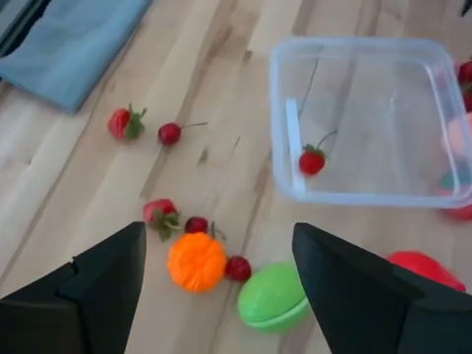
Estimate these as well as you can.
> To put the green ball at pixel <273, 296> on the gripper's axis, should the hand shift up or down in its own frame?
For pointing at the green ball at pixel <273, 296>, the required vertical shift in the gripper's own frame is down.
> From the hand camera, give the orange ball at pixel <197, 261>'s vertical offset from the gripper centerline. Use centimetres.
In the gripper's own frame, the orange ball at pixel <197, 261>'s up/down displacement from the approach line is 10.5 centimeters down.
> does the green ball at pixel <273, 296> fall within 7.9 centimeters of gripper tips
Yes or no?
no
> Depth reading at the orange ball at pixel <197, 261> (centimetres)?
The depth of the orange ball at pixel <197, 261> is 27.6 centimeters.
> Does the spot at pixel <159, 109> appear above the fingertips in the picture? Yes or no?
Yes.
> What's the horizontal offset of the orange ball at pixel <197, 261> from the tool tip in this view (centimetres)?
To be in line with the orange ball at pixel <197, 261>, the fingertips should slide 0.6 centimeters left.
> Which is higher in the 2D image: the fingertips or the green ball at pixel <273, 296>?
In the 2D image, the fingertips appear higher than the green ball at pixel <273, 296>.
